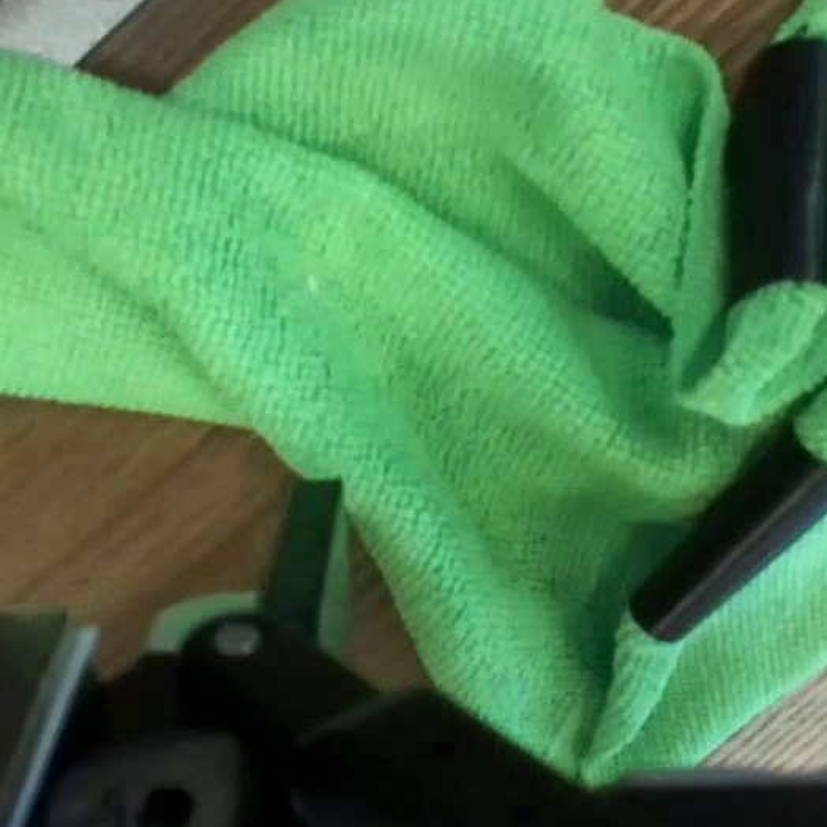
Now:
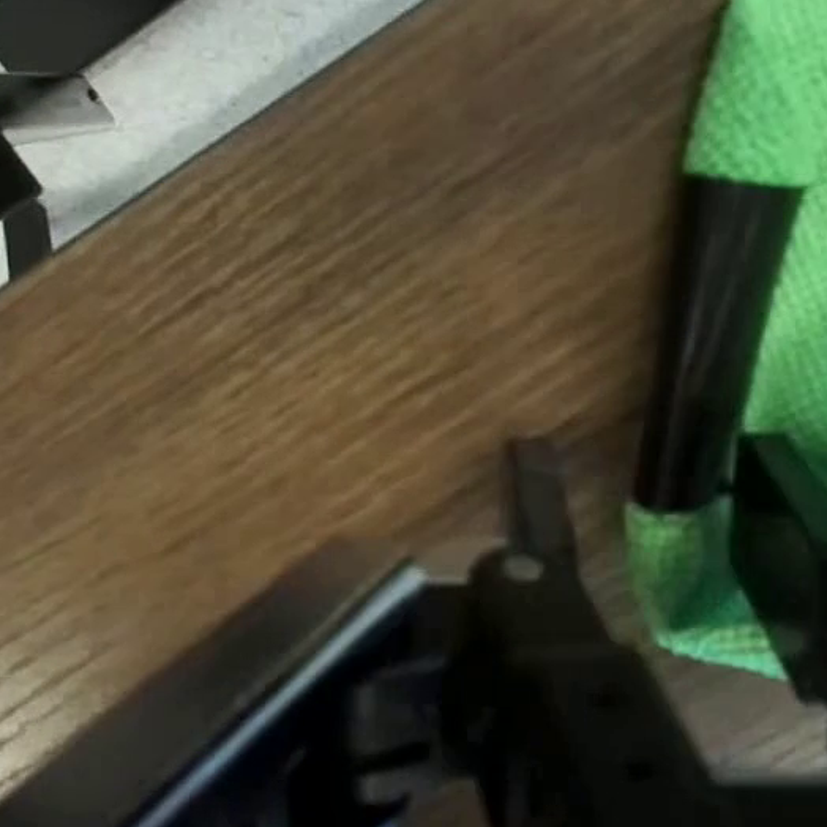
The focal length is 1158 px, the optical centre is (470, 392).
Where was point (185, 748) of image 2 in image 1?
on the gripper
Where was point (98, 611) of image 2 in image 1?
out of view
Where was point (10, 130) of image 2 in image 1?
out of view
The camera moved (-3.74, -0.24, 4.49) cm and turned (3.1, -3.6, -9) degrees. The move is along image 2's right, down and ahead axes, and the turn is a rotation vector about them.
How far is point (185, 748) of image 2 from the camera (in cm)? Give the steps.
In image 1: it moves with the camera, so can't triangulate
Depth ≈ 10.3 cm
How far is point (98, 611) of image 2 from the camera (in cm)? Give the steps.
In image 1: out of view, so can't triangulate
Depth ≈ 19.4 cm
